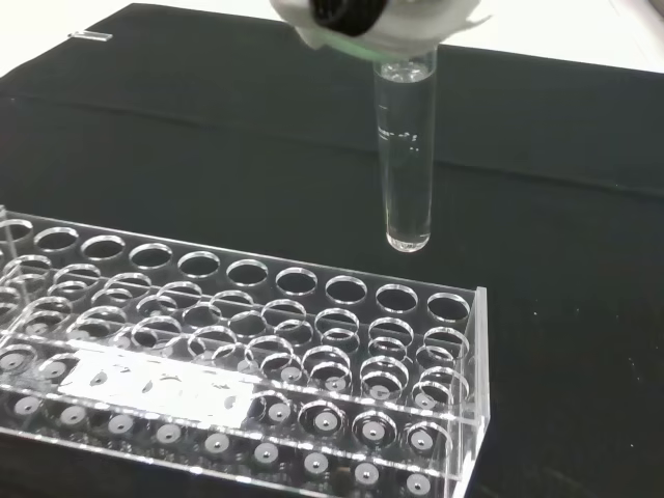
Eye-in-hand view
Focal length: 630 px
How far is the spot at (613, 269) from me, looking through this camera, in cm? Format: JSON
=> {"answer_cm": 44.9}
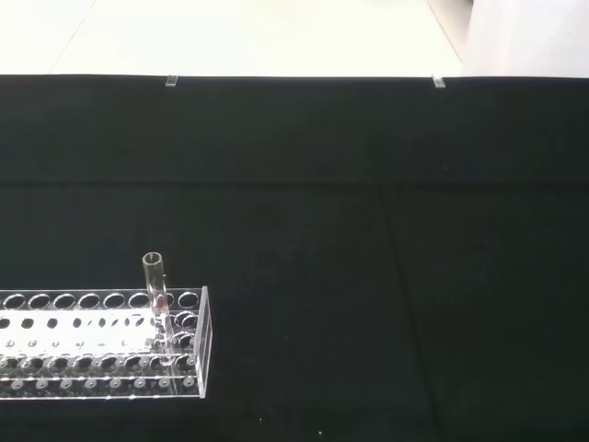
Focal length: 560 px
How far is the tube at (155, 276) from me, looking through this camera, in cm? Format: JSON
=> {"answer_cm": 49.8}
